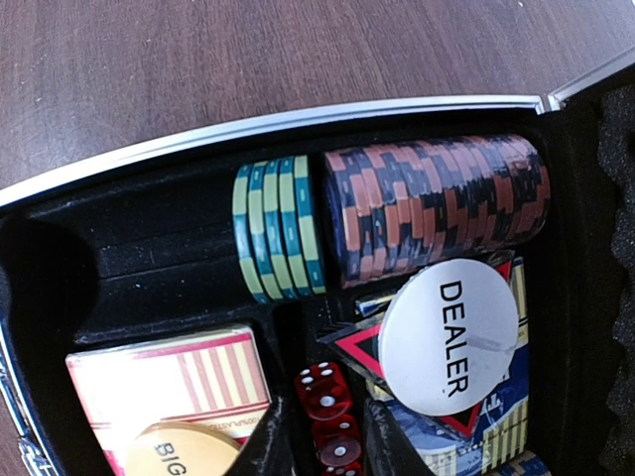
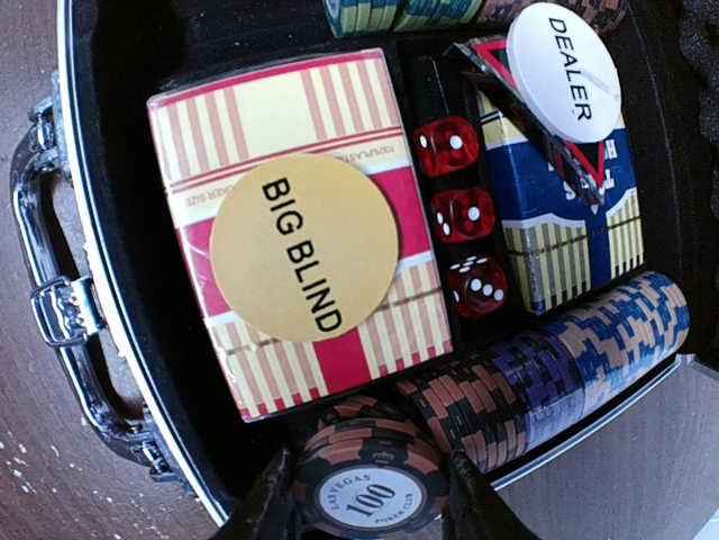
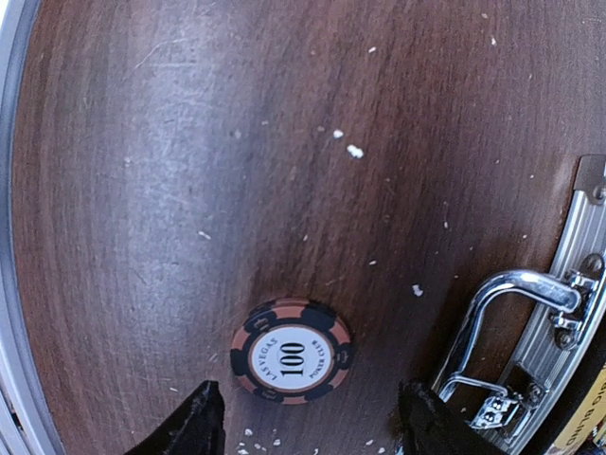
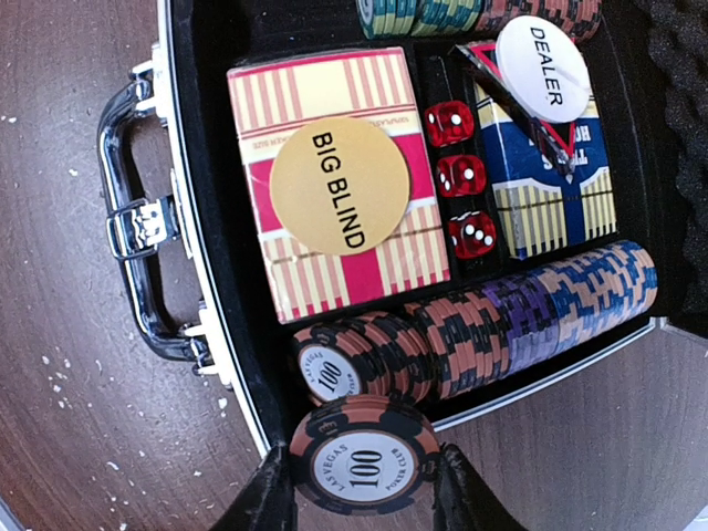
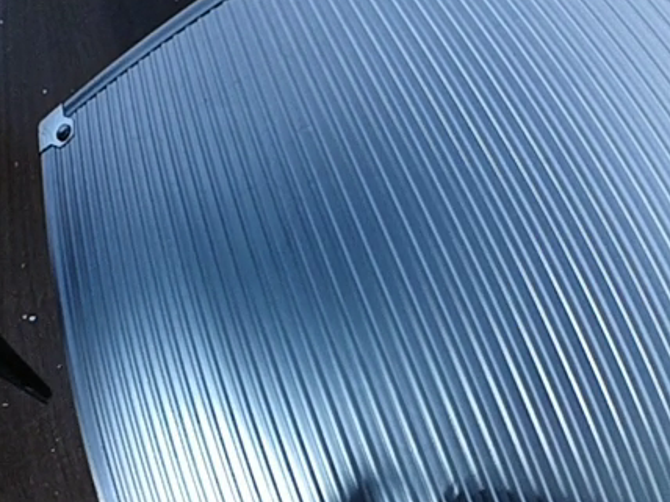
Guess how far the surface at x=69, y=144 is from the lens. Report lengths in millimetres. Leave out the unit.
162
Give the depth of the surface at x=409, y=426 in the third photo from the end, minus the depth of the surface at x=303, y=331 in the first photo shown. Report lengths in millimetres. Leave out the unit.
-33
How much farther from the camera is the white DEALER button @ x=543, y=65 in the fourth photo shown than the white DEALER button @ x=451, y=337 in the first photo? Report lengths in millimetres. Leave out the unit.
35
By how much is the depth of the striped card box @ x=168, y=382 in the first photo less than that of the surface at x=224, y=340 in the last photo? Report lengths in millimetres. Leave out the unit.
32
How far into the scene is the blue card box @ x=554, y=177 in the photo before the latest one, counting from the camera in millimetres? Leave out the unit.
142
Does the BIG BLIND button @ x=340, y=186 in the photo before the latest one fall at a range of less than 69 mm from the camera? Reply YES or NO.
NO
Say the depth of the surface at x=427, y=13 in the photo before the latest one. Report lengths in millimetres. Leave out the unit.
117
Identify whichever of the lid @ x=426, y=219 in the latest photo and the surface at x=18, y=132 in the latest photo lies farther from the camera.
surface at x=18, y=132 in the latest photo
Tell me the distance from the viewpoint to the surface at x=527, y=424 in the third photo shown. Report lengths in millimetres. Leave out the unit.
85
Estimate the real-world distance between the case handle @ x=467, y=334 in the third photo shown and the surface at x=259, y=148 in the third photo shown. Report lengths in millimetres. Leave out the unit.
92
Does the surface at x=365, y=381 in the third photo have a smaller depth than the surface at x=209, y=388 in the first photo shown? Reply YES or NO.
NO
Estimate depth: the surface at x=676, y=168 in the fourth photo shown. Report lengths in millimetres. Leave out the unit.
137
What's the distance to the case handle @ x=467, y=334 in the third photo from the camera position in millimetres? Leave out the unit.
98
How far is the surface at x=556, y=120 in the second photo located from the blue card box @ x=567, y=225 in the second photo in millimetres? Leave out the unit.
37
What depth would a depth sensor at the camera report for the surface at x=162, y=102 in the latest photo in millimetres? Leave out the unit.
147
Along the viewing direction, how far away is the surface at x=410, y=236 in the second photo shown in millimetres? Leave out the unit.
102
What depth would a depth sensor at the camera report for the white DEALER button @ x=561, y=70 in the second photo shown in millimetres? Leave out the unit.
93
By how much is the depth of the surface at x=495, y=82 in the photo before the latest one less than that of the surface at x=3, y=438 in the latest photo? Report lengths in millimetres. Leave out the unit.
111
